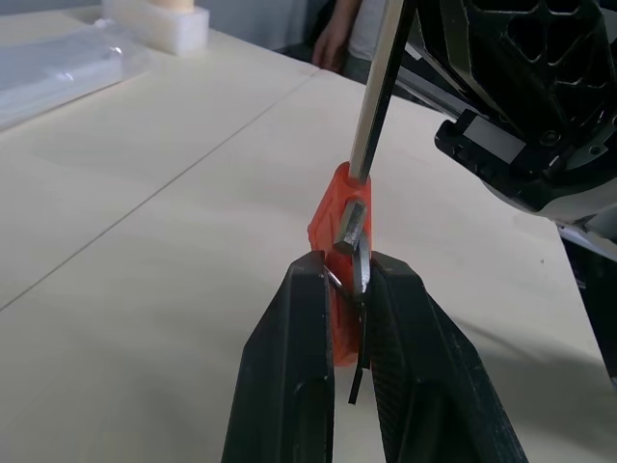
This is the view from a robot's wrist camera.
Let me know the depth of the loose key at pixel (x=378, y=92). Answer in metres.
0.072 metres.

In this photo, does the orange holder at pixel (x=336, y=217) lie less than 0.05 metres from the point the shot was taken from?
No.

